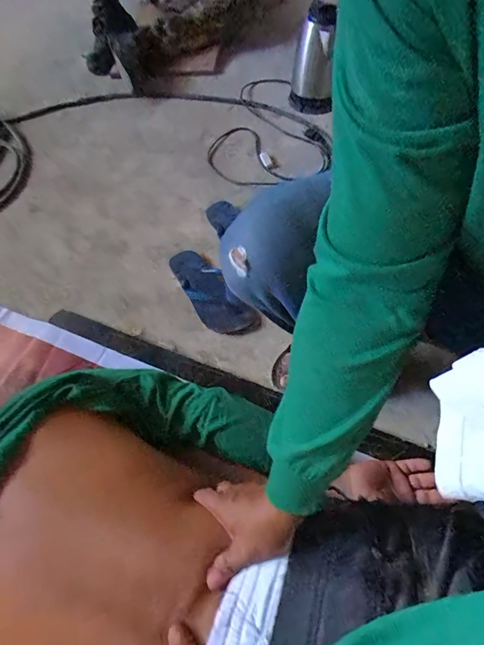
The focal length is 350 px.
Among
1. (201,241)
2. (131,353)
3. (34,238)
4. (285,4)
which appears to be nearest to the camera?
(131,353)

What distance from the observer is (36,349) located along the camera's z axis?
73.9 cm

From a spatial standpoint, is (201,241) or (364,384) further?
(201,241)

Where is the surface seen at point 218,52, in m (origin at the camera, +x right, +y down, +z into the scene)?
(-0.079, -0.926, 1.217)

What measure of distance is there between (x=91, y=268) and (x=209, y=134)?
0.596m

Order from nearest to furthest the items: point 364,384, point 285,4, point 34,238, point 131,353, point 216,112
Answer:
point 364,384 → point 131,353 → point 34,238 → point 216,112 → point 285,4

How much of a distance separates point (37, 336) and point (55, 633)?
0.534 metres

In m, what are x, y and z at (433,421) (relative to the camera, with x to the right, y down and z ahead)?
(0.349, 0.179, 0.645)

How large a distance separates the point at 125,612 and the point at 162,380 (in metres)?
0.299

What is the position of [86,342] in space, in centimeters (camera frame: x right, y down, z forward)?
(-31.7, 4.1, 72.5)

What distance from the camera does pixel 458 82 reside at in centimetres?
16.9

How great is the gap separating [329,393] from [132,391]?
35.1 centimetres

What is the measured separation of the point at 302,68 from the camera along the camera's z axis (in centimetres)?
101.9

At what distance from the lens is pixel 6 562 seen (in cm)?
40.7

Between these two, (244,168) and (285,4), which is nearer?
(244,168)

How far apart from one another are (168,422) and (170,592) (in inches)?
8.66

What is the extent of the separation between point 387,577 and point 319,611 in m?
0.075

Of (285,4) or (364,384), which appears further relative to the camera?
(285,4)

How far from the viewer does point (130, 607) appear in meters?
0.372

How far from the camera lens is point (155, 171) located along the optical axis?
1.088m

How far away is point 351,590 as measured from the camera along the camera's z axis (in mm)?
352

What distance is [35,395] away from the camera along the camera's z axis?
48.9cm

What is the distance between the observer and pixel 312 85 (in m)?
1.039
